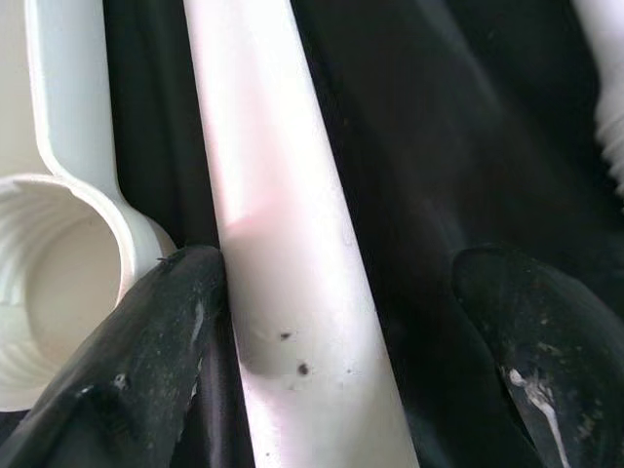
Operator: The surface at (x=395, y=109) is how far from the camera?
Robot: 12.4 centimeters
Operator: Tell me how far into the scene the surface at (x=611, y=250) sits, measured from the camera.
Robot: 10.0 centimeters
Operator: How far from the camera would you say the surface at (x=298, y=253) is?
Robot: 9.1 centimeters
Operator: Need the farther of the surface at (x=526, y=295) and the surface at (x=165, y=68) from the camera.
Robot: The surface at (x=165, y=68)
Operator: What depth would a depth sensor at the camera report for the surface at (x=352, y=148)?
Robot: 12.5 centimeters
Operator: Estimate depth: the surface at (x=501, y=137).
Robot: 11.4 centimeters
